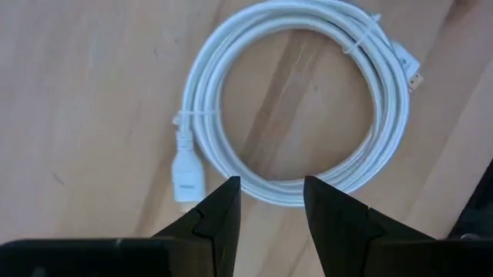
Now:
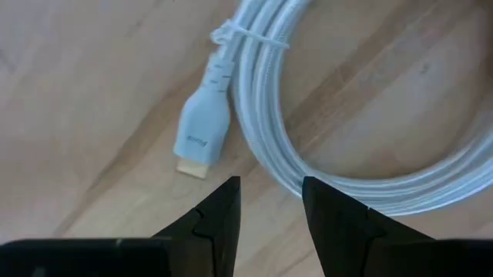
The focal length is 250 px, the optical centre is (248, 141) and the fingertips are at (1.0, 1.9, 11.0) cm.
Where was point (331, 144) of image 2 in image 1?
[280, 158]
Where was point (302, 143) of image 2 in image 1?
[260, 165]
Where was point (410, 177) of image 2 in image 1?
[347, 160]
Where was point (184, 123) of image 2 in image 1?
[175, 178]
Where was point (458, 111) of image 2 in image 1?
[354, 105]
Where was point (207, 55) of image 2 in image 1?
[174, 133]
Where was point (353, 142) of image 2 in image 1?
[295, 151]
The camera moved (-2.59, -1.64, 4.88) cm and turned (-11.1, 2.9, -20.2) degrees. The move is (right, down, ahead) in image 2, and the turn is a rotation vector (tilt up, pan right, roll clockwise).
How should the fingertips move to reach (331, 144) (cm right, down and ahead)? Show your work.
Same point in image 1: (280, 158)
Lens distortion: small
Corrected for the turn = (280, 158) rotated by (11.1, -2.9, 20.2) degrees = (268, 118)
Shift in x = 268 − 331 = -63 px
Pixels from centre = 268 − 248 = 20 px
Depth = (focal length × move right − pixels from centre × move ahead) / shift = (250 × (-2.59) − 20 × 4.88) / (-63) = (-647.5 − 97.6) / (-63) = -745.1 / (-63) = 11.8 cm
Right of the camera = (x − centre x) × depth / focal length = (331 − 248) × 11.8 / 250 = 3.9 cm
Down from the camera = (y − centre y) × depth / focal length = (144 − 141) × 11.8 / 250 = 0.1 cm
From the fingertips = (right, down, depth) − fingertips = (3.9, 0.1, 11.8) − (1.0, 1.9, 11.0) = (2.9, -1.8, 0.8) cm
Would closing now pinch that exact spot? maybe
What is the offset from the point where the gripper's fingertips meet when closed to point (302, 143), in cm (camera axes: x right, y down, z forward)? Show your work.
Same point in image 1: (260, 165)
Lens distortion: small
Corrected for the turn = (260, 165) rotated by (11.1, -2.9, 20.2) degrees = (247, 118)
Shift in x = 247 − 302 = -55 px
Pixels from centre = 247 − 248 = -1 px
Depth = (focal length × move right − pixels from centre × move ahead) / shift = (250 × (-2.59) − (-1) × 4.88) / (-55) = (-647.5 − (-4.88)) / (-55) = -642.62 / (-55) = 11.7 cm
Right of the camera = (x − centre x) × depth / focal length = (302 − 248) × 11.7 / 250 = 2.5 cm
Down from the camera = (y − centre y) × depth / focal length = (143 − 141) × 11.7 / 250 = 0.1 cm
From the fingertips = (right, down, depth) − fingertips = (2.5, 0.1, 11.7) − (1.0, 1.9, 11.0) = (1.5, -1.8, 0.7) cm
Would closing now pinch that exact spot? maybe
